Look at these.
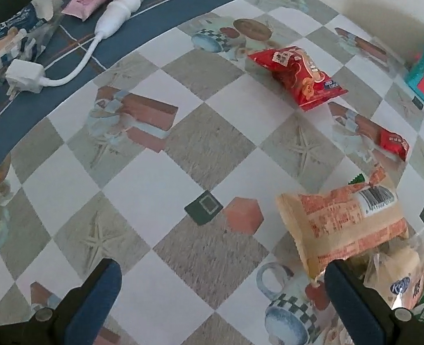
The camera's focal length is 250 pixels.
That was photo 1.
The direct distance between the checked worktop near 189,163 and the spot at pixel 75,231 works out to 0.11m.
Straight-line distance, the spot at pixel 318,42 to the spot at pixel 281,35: 0.05m.
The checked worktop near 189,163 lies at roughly 0.21m from the camera.
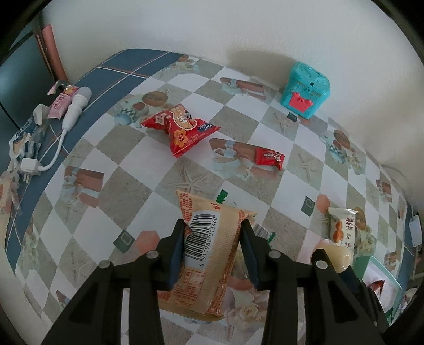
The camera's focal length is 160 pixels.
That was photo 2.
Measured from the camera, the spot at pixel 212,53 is 0.31m away.
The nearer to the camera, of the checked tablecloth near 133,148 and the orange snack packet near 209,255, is the orange snack packet.
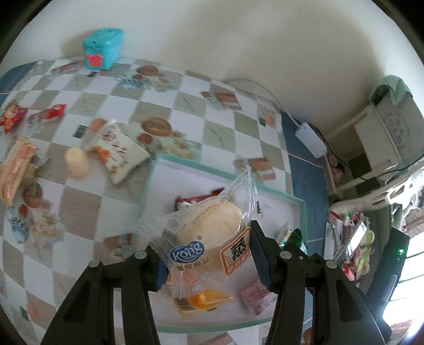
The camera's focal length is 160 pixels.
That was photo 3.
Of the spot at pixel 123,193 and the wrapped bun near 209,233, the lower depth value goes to the wrapped bun near 209,233.
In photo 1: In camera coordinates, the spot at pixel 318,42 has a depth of 0.29m.
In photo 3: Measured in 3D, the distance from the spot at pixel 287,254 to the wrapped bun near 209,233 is 0.05m.
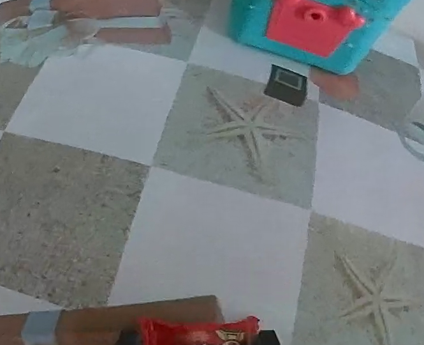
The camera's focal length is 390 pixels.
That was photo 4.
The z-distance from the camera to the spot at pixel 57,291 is 0.13m.
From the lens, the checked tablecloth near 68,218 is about 0.14m away.
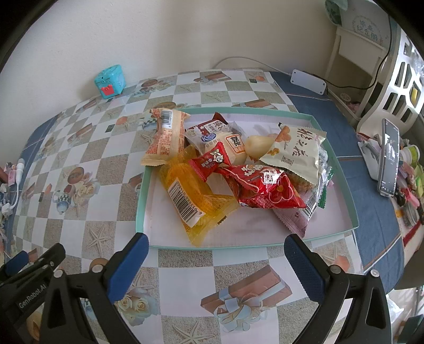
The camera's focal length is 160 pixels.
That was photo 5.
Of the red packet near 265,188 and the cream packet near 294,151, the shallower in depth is the red packet.
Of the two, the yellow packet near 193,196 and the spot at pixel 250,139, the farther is the spot at pixel 250,139.
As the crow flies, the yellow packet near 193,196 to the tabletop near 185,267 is 0.09m.
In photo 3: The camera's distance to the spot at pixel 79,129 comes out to 0.19m.
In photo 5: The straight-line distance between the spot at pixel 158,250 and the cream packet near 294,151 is 0.20m.
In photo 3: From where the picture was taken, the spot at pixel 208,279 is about 0.10m away.
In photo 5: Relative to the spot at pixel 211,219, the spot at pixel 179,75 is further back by 0.23m.
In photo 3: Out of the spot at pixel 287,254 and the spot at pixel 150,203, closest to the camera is the spot at pixel 287,254.
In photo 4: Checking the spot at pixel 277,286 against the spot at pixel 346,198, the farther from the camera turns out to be the spot at pixel 346,198.
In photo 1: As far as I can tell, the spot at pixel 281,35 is 0.29m from the camera.
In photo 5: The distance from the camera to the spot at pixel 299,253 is 0.08m.
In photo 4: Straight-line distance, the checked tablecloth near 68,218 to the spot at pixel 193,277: 0.05m.
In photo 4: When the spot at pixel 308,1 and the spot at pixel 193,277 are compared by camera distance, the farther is the spot at pixel 308,1.
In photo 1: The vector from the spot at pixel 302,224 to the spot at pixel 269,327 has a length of 0.09m.
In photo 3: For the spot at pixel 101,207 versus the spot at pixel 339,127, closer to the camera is the spot at pixel 101,207.
